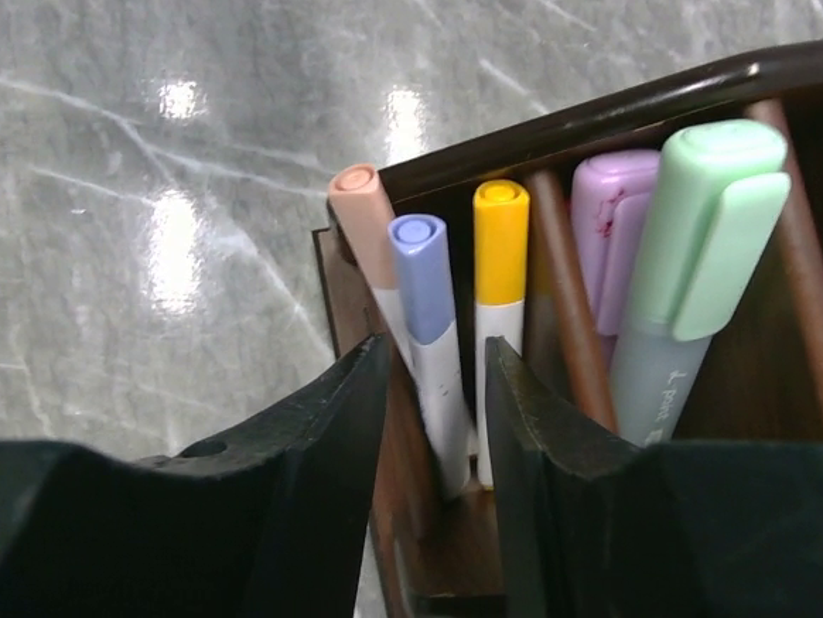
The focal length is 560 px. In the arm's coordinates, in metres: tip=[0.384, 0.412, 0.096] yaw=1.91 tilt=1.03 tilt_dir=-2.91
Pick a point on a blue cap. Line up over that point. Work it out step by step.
Blue cap: pixel (419, 239)
Spot straight below the gripper: (433, 349)
Offset right in the picture ≈ -0.008 m
Offset up in the picture ≈ 0.022 m
Picture right, in the arm's axes = (cos(yaw), sin(yaw)) = (cos(1.91), sin(1.91)) = (-0.333, 0.943)
Picture up, in the arm's axes = (-sin(yaw), cos(yaw)) = (-0.943, -0.333)
Move = offset right * picture right + offset up * picture up = -0.008 * (-0.333, 0.943) + 0.022 * (-0.943, -0.333) = (-0.018, -0.015) m
New position = tip + move = (0.384, 0.412) + (-0.018, -0.015) = (0.366, 0.397) m
Distance to move = sqrt((-0.018)^2 + (-0.015)^2) = 0.023 m
Lined up before moving (within 0.02 m)? 0.023 >= 0.02, so no
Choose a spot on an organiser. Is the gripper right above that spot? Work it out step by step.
Organiser: pixel (799, 368)
Spot straight below the gripper: (433, 349)
Offset right in the picture ≈ 0.069 m
Offset up in the picture ≈ -0.004 m
Picture right, in the arm's axes = (cos(yaw), sin(yaw)) = (cos(1.91), sin(1.91)) = (-0.333, 0.943)
Picture up, in the arm's axes = (-sin(yaw), cos(yaw)) = (-0.943, -0.333)
Move = offset right * picture right + offset up * picture up = 0.069 * (-0.333, 0.943) + (-0.004) * (-0.943, -0.333) = (-0.019, 0.066) m
New position = tip + move = (0.384, 0.412) + (-0.019, 0.066) = (0.365, 0.478) m
Distance to move = sqrt((-0.019)^2 + 0.066^2) = 0.069 m
Lined up (within 0.02 m)? 0.069 >= 0.02, so no
